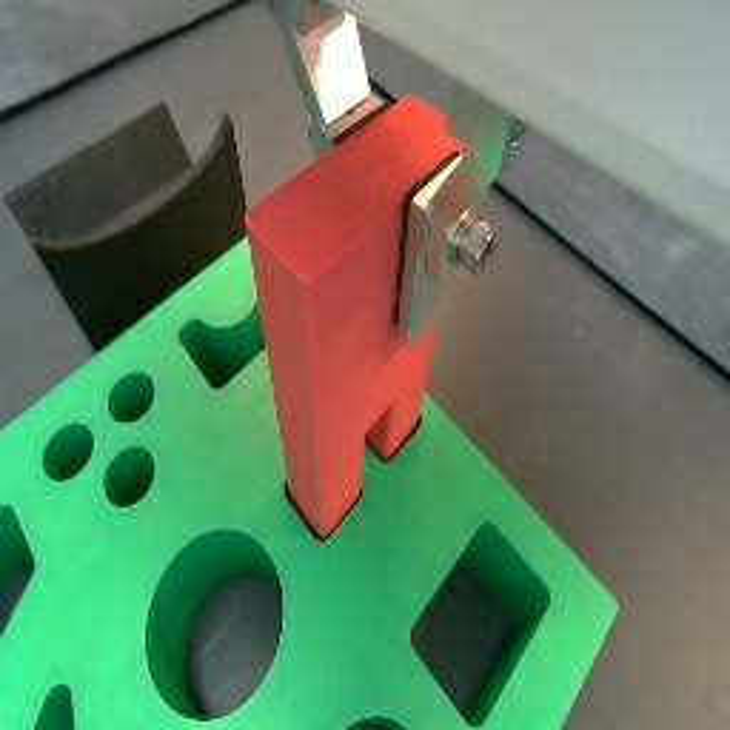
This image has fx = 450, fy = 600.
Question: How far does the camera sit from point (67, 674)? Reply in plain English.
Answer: Maybe 16.3 centimeters.

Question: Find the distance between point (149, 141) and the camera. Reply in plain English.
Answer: About 33.1 centimeters.

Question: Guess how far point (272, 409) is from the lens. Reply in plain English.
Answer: Estimated at 21.4 centimeters.

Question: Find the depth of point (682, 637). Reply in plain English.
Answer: Depth: 22.5 centimeters.

